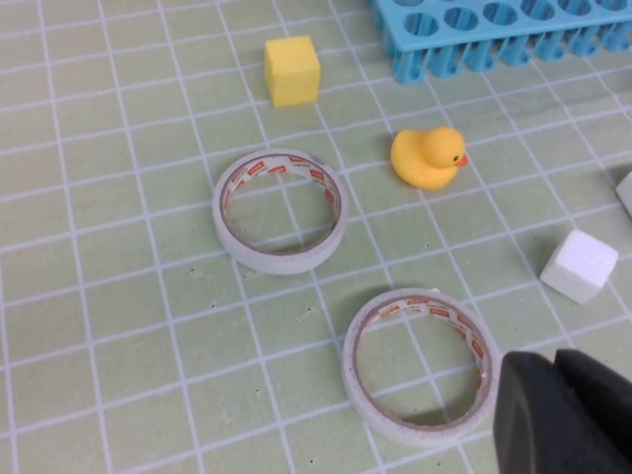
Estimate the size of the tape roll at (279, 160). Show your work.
Actual span ≈ 10.0 cm
Edge pixels: (212, 212), (348, 212)
Span in pixels = 348 - 212 = 136 px
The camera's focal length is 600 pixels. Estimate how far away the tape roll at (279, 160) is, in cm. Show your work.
Distance from the camera = focal length * actual span / span in pixels = 600 * 10.0 / 136 = 44.1 cm
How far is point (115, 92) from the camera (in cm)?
51.7
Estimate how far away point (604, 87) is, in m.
0.566
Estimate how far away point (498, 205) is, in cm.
48.4
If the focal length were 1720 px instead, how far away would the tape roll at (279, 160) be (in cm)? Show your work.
Distance from the camera = focal length * actual span / span in pixels = 1720 * 10.0 / 136 = 126.5 cm
